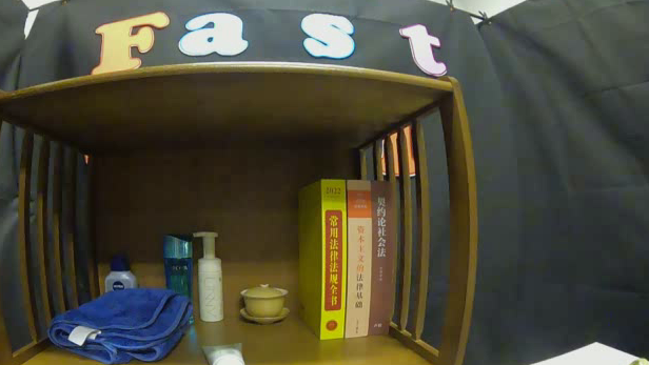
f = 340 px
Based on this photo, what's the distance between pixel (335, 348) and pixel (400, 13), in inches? Around 63.0 in.
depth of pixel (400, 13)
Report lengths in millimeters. Around 1409 mm.
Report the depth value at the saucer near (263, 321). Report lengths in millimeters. 603 mm from the camera.
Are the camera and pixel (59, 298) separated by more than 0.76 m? No
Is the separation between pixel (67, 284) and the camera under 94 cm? Yes
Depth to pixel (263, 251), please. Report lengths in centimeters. Depth: 66.7 cm.
